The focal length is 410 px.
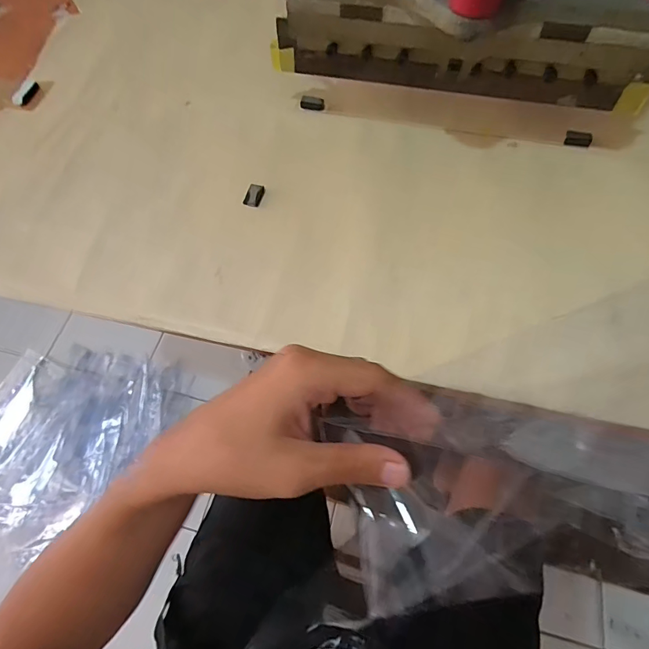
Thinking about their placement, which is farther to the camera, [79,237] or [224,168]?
[224,168]

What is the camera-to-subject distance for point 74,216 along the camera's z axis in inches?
13.95

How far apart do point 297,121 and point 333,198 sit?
0.11 meters

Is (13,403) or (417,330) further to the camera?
(13,403)

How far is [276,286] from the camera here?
12.65 inches

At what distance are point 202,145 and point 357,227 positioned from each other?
18.2cm

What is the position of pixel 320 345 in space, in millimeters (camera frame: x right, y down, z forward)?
(-3, 15, 301)

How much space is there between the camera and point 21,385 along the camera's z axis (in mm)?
1187

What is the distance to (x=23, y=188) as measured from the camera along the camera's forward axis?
0.37 meters

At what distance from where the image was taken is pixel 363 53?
345 mm

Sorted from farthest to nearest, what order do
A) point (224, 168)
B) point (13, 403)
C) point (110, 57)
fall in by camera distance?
1. point (13, 403)
2. point (110, 57)
3. point (224, 168)

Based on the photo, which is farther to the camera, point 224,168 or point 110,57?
point 110,57

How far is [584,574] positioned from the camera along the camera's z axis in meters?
0.92

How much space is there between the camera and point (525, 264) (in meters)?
0.32

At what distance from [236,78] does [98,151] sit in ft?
0.55

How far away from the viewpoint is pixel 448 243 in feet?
1.07

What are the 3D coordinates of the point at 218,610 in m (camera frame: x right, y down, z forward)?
(-0.108, 0.291, 0.420)

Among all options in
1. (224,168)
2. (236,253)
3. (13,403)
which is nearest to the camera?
(236,253)

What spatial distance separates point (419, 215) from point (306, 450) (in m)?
0.23

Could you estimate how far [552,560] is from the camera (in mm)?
921

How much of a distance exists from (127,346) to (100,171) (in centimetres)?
98.0

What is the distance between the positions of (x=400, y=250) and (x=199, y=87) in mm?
300

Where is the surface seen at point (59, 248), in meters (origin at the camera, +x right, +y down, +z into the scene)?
(-0.220, -0.063, 0.342)
